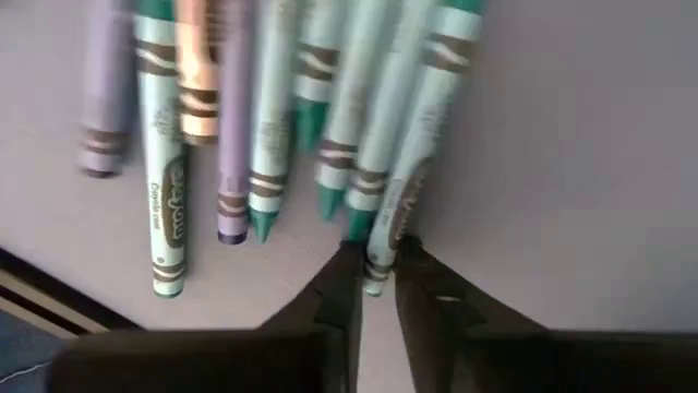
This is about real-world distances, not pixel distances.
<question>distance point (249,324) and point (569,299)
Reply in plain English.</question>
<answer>About 4 in apart.</answer>
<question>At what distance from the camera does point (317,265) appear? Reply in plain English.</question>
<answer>That's 4 in.</answer>
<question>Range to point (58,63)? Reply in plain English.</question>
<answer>Roughly 3 in from the viewpoint.</answer>
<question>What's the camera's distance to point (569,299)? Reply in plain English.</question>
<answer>I'd estimate 4 in.</answer>
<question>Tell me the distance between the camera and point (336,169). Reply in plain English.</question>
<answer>About 3 in from the camera.</answer>
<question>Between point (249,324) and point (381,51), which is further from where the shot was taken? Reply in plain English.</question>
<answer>That would be point (249,324).</answer>
